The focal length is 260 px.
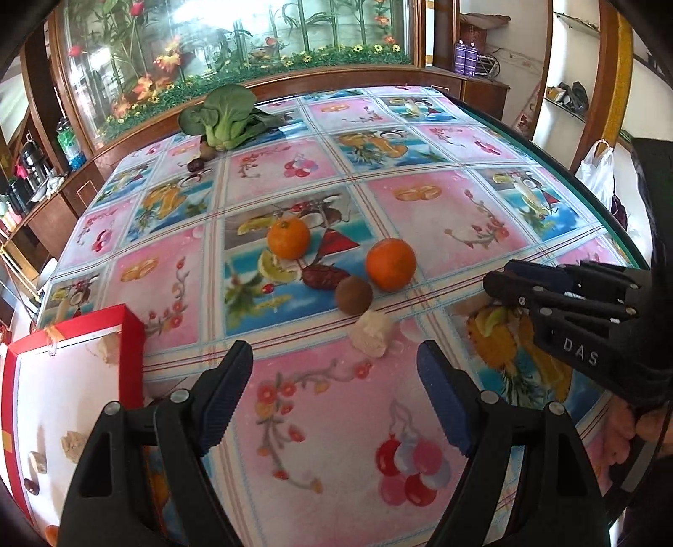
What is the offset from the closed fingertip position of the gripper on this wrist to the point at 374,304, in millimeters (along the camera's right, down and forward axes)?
(26, -18, 32)

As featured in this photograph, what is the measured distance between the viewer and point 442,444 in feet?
0.348

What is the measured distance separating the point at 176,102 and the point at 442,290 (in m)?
1.290

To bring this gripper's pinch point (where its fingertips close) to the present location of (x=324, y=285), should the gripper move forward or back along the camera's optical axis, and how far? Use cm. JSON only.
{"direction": "forward", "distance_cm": 3.4}

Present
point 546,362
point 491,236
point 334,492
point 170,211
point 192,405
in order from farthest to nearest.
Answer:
point 170,211 → point 491,236 → point 546,362 → point 334,492 → point 192,405

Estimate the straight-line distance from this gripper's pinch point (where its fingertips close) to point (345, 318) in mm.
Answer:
30

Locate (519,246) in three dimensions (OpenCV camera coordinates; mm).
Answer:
(163, -27, 184)

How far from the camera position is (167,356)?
14.7 cm

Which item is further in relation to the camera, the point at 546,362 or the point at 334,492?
the point at 546,362

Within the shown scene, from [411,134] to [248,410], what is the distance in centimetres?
37.6

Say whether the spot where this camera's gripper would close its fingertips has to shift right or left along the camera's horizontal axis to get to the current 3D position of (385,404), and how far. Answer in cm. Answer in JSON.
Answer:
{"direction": "right", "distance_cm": 2.8}

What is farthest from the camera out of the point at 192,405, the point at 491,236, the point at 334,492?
the point at 491,236

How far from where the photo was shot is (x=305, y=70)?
0.896 metres

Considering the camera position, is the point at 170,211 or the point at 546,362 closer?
the point at 546,362

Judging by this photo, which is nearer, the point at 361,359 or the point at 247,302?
the point at 361,359

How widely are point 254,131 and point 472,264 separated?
34.2 cm

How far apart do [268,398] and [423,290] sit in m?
0.118

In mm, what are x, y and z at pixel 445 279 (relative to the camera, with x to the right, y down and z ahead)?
(79, 1, 170)

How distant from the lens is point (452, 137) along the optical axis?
1.045 ft

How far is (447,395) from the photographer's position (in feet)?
0.251

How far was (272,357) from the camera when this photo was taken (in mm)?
145

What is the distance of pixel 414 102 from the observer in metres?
0.410

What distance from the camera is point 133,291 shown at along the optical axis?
184 mm

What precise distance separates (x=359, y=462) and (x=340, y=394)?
4.0cm

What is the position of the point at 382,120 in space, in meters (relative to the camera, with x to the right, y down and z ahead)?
(0.078, -0.252, 0.357)

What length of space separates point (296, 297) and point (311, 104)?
0.414 m

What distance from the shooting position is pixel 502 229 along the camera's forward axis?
19.7 cm
